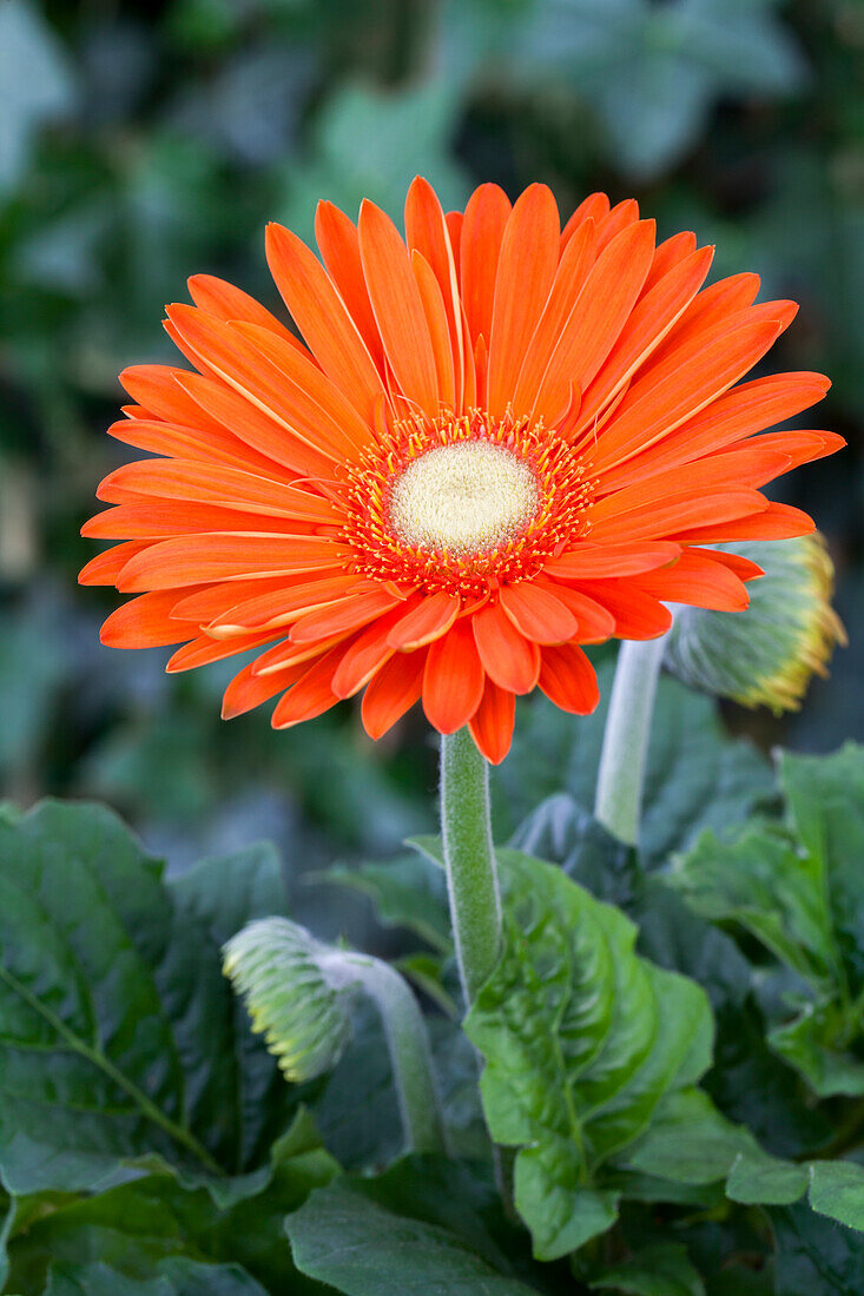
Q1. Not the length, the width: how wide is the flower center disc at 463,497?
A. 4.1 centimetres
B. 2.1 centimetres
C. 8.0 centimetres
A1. B

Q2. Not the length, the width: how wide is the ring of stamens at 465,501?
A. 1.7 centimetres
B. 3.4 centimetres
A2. B

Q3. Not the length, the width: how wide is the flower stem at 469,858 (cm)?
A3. 0.6 centimetres

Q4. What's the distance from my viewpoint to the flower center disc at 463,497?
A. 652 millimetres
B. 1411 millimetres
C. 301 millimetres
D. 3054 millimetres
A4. C

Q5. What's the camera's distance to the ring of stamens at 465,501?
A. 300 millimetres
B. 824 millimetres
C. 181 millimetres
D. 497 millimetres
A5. A

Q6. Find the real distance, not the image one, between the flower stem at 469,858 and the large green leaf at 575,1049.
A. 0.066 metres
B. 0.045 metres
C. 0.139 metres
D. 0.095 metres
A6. B

